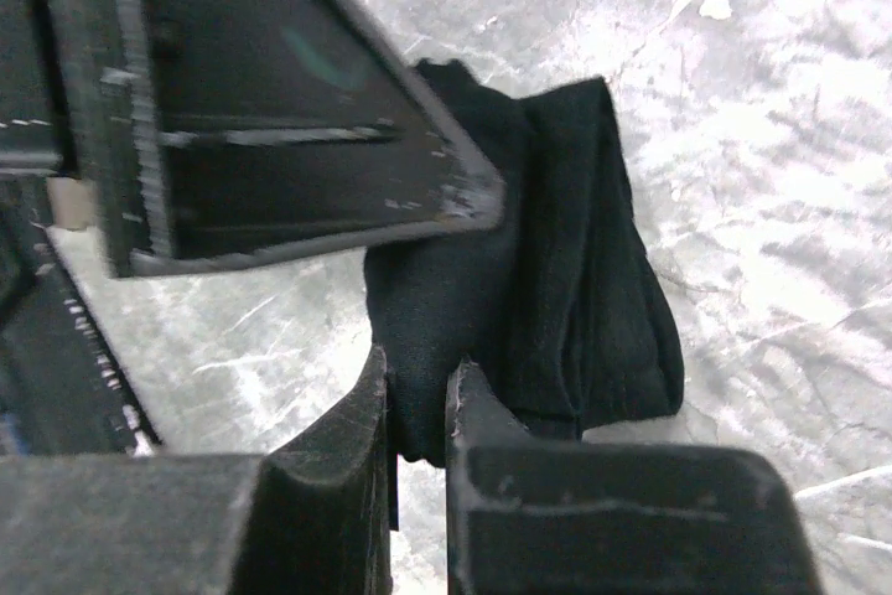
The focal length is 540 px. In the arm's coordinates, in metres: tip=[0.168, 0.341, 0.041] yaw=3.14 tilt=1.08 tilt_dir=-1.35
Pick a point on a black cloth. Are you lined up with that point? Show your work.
Black cloth: pixel (530, 296)
Spot straight below the gripper: (476, 366)
Error right in the image ≈ 0.025 m
Error up in the image ≈ 0.017 m
Image right, in the arm's axes = (cos(yaw), sin(yaw)) = (cos(3.14), sin(3.14)) = (-1.000, 0.002)
Image up, in the arm's axes = (-sin(yaw), cos(yaw)) = (-0.002, -1.000)
Move = error right × image right + error up × image up = 0.025 × (-1.000, 0.002) + 0.017 × (-0.002, -1.000) = (-0.025, -0.017) m
Goal = tip + move = (0.168, 0.341) + (-0.025, -0.017) = (0.143, 0.324) m
Distance to move = √((-0.025)² + (-0.017)²) = 0.030 m
Lined up (within 0.02 m)? 0.030 ≥ 0.02, so no
